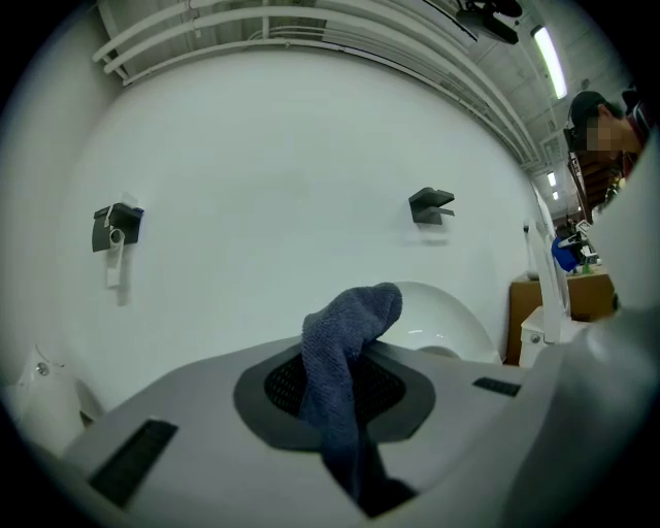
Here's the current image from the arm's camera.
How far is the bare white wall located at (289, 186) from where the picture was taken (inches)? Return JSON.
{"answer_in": 16.9}
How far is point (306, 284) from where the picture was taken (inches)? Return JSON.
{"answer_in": 16.0}
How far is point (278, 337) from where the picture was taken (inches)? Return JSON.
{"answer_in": 14.7}
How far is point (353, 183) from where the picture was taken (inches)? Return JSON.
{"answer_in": 19.0}
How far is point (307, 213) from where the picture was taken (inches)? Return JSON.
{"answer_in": 17.0}
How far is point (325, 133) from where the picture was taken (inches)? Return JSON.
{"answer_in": 19.2}
